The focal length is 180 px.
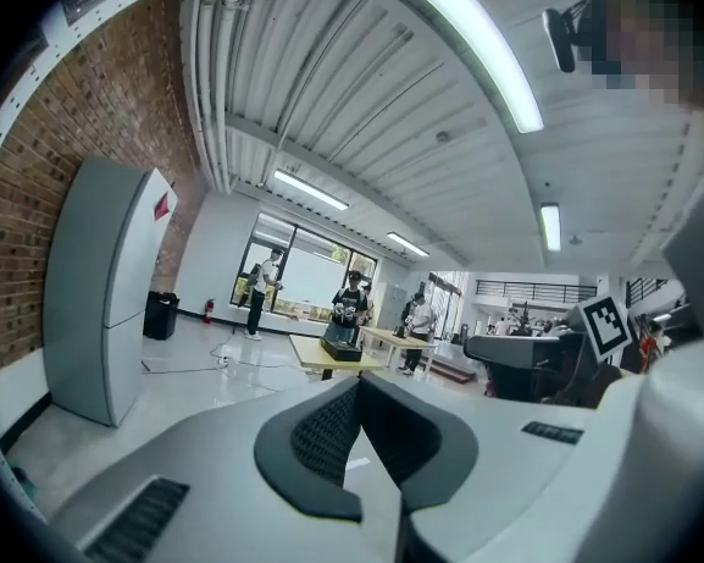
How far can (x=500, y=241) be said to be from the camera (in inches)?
114.41

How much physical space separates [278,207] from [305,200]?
0.607 metres

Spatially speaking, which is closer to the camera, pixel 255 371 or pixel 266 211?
pixel 255 371

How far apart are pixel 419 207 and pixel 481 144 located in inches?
59.95

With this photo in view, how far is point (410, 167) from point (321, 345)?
7.420ft

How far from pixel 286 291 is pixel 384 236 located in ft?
9.151

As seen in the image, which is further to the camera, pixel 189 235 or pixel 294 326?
pixel 294 326

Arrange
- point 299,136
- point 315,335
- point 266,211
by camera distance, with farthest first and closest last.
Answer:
point 315,335 > point 266,211 > point 299,136

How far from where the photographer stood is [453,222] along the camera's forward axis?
9.682ft

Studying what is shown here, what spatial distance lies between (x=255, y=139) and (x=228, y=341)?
2874 millimetres

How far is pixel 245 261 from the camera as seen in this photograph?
370.7cm

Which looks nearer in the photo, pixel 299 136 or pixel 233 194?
pixel 299 136

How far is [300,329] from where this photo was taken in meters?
4.249

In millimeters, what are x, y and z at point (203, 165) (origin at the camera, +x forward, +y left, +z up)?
(2129, 2296, 1787)

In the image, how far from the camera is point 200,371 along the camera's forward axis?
1.500m

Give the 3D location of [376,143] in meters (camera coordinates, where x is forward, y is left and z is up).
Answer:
(1.808, -0.266, 1.574)

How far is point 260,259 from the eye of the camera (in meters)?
3.892

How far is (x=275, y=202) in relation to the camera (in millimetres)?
3641

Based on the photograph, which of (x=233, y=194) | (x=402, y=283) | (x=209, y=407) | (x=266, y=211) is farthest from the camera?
(x=402, y=283)

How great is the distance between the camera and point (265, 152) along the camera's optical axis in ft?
7.563

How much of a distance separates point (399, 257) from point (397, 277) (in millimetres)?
618

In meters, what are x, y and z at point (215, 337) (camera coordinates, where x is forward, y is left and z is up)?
(2.500, 2.184, -0.885)

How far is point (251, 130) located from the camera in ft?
5.581
